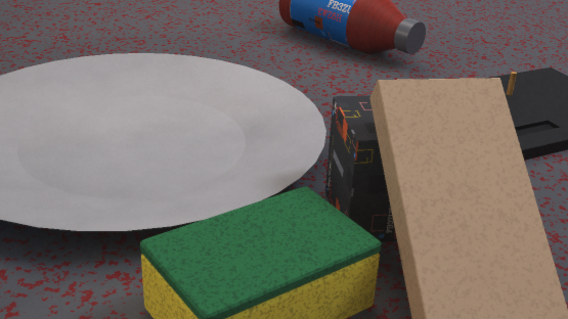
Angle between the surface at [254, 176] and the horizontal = 15°
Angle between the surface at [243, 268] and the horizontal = 0°
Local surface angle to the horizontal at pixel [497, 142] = 34°
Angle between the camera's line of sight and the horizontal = 29°
